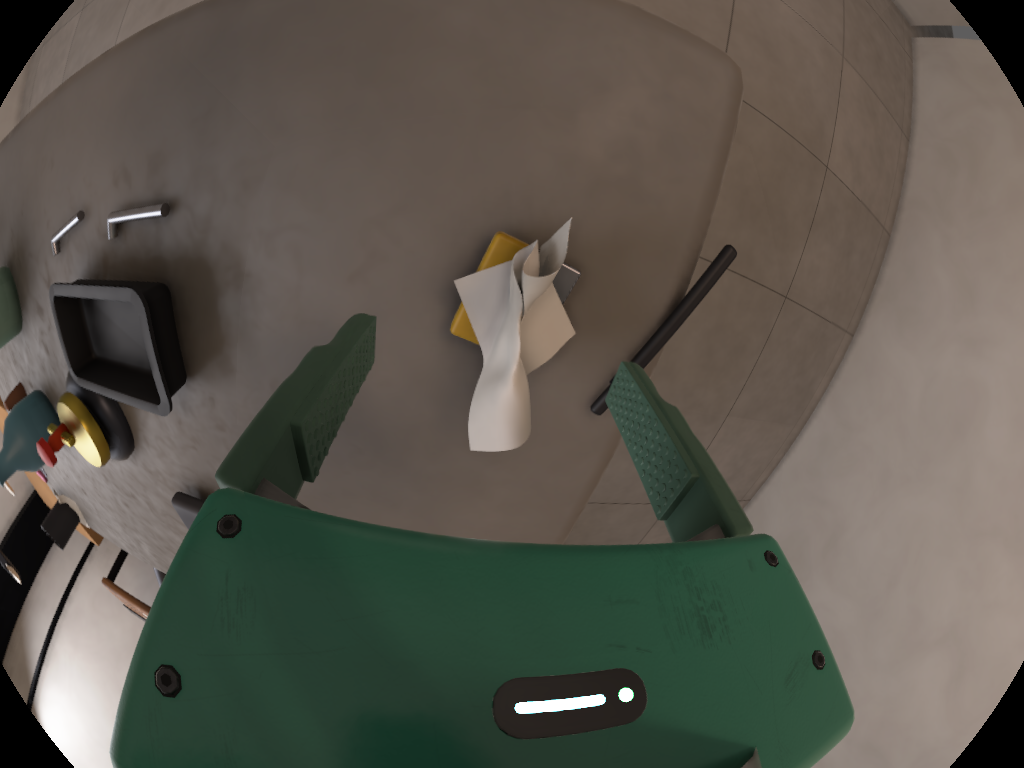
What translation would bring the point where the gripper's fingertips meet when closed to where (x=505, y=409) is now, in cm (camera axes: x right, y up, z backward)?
(0.2, -2.2, -1.7)

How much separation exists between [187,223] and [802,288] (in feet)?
5.202

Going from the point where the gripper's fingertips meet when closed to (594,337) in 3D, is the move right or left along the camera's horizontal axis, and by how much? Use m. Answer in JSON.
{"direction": "right", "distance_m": 0.057}

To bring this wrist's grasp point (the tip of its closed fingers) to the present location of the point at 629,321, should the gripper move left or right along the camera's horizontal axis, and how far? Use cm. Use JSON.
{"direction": "right", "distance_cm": 8.0}

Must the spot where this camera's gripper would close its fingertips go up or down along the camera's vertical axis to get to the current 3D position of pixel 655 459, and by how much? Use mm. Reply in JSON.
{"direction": "down", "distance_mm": 35}

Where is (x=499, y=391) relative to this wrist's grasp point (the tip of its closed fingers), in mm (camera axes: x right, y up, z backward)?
(0, -13, -17)

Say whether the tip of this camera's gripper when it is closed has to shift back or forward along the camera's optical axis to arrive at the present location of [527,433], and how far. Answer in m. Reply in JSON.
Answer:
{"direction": "forward", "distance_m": 0.026}

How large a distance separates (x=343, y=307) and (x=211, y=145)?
0.484 ft

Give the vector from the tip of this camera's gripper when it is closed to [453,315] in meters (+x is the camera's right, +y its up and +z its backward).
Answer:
(-0.029, 0.030, -0.056)

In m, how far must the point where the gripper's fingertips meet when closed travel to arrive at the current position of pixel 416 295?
0.080

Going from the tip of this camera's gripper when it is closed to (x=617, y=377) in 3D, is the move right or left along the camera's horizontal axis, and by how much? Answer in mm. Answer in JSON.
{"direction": "right", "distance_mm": 52}

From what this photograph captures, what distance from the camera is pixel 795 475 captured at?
4.543 ft

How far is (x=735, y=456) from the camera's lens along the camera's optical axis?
1.426 meters

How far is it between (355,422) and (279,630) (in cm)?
22.8

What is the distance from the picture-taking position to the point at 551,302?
19.3cm

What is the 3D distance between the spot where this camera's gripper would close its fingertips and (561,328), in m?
0.073

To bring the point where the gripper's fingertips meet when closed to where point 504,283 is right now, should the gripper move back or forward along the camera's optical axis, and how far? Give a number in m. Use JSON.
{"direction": "forward", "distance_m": 0.030}

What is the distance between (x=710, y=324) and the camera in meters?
1.045

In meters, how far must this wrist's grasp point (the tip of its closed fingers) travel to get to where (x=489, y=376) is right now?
0.037

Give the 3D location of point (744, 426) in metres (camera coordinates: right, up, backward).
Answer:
(1.038, -0.190, -1.323)
